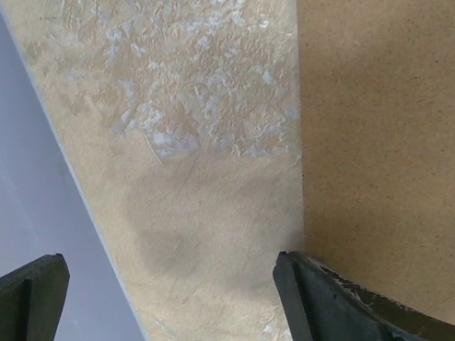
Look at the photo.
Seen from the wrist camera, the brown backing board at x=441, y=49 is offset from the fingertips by 7.4 cm to the right.
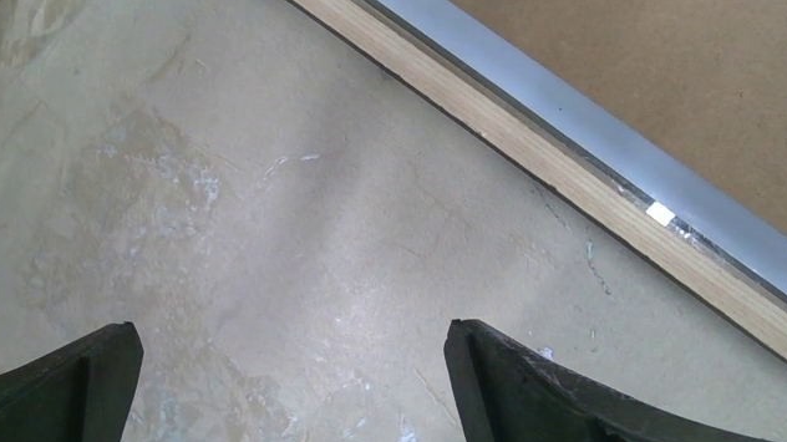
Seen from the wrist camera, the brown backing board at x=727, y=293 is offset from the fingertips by 18.2 cm to the right.
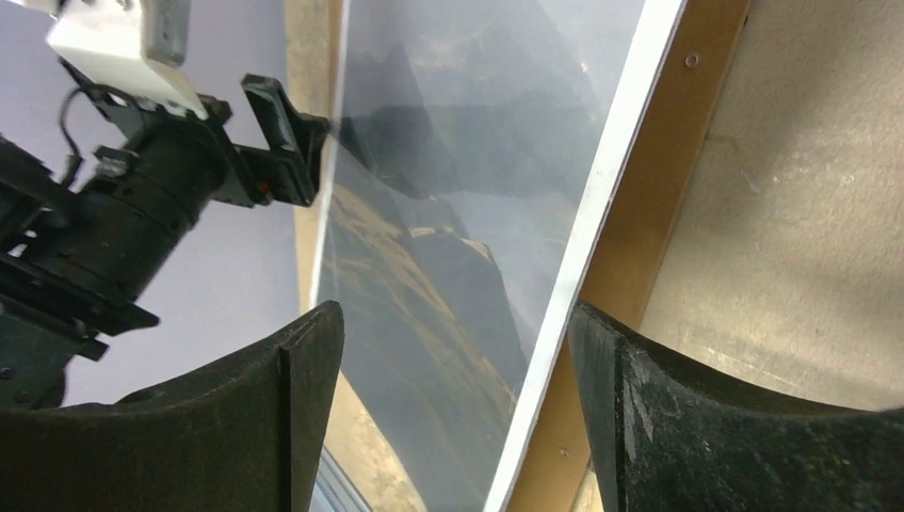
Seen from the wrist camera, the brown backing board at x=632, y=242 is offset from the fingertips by 7.3 cm to the right.
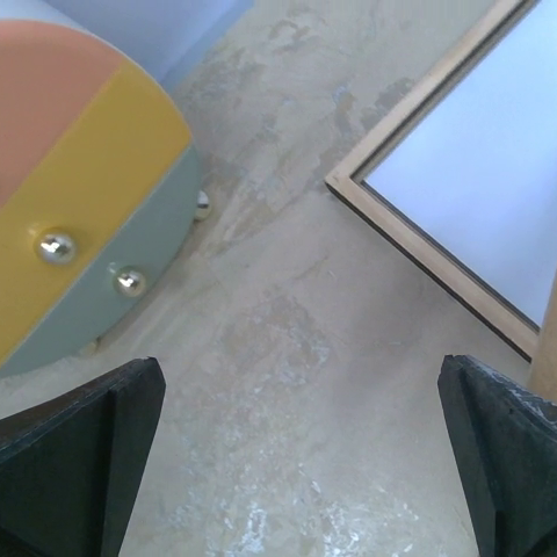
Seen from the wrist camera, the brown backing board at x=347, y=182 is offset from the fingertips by 2.3 cm to the right.
